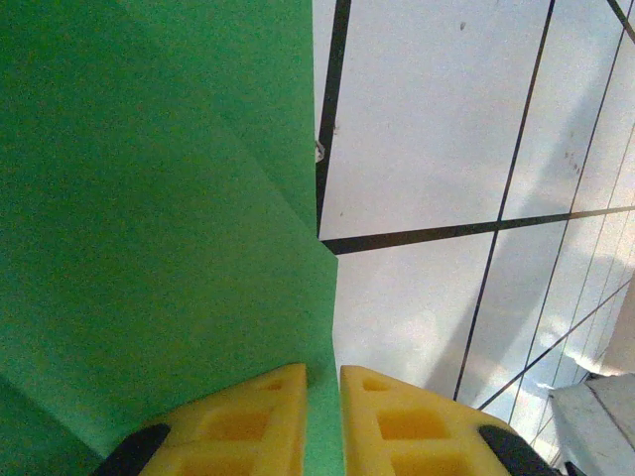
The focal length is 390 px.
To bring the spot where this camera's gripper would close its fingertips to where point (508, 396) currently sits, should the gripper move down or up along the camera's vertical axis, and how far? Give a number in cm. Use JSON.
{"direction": "down", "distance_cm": 6.0}

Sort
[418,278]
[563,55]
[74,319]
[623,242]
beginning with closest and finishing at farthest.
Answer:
1. [74,319]
2. [418,278]
3. [563,55]
4. [623,242]

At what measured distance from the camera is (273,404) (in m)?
0.071

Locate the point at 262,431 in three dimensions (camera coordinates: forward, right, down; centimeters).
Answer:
(7.4, -1.0, 3.6)

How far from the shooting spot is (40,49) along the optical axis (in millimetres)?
46

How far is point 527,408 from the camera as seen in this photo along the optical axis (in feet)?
0.928

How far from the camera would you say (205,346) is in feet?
0.236

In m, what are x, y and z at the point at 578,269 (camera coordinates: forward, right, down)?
(0.276, 0.187, 0.021)

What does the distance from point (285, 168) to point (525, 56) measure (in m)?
0.108

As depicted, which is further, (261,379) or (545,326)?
(545,326)

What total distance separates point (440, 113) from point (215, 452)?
0.311ft

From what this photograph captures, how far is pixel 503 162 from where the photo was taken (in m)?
0.142

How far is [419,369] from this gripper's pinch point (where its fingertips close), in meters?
0.060

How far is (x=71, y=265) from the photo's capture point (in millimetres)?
54

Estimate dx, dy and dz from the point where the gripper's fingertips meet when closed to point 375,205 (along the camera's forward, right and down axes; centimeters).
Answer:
(0.3, 1.3, -4.3)

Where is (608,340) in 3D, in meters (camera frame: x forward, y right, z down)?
(0.524, 0.395, 0.135)

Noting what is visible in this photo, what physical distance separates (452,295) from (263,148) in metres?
0.101

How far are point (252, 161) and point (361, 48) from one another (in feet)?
0.114

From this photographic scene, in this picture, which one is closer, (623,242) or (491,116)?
(491,116)

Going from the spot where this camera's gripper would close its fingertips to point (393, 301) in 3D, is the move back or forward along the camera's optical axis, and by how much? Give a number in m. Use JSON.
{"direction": "forward", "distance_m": 0.022}

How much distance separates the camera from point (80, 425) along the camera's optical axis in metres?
0.061

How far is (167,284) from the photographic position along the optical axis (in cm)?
6.4

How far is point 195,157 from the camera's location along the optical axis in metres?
0.062

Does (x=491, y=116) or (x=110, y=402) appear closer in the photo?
(x=110, y=402)

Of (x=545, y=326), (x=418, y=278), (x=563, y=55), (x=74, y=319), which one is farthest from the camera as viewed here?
(x=545, y=326)

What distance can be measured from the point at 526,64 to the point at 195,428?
0.482 feet
